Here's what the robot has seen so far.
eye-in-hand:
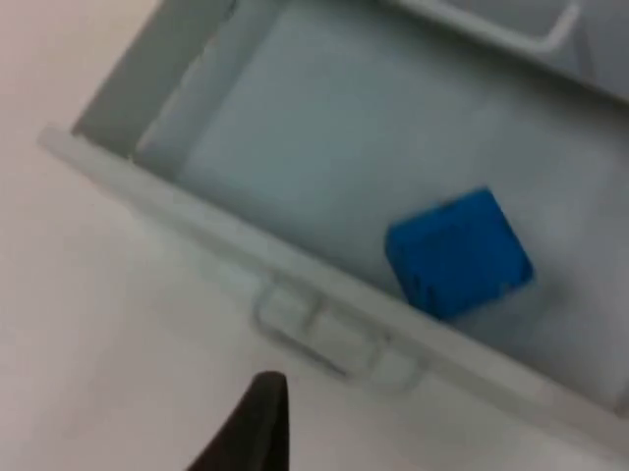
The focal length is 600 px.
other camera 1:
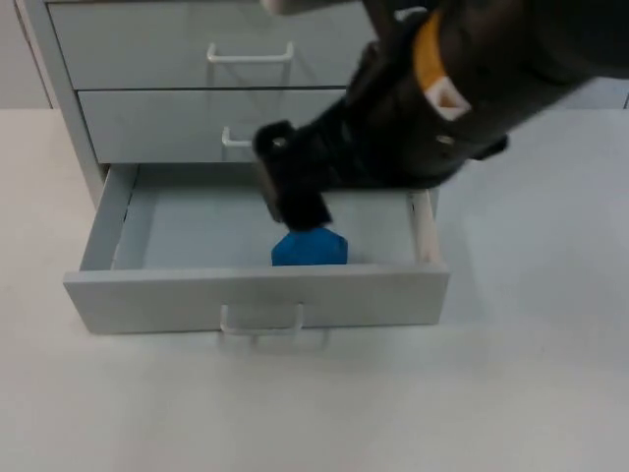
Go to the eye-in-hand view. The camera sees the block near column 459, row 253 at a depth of 10 inches.
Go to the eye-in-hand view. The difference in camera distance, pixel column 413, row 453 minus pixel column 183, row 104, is -2 inches.
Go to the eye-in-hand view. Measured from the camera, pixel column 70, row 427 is 12 inches away.
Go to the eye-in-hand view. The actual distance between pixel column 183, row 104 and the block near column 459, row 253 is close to 7 inches.
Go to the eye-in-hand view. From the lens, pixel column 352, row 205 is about 13 inches away.
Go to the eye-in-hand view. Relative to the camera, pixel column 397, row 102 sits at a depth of 14 inches.
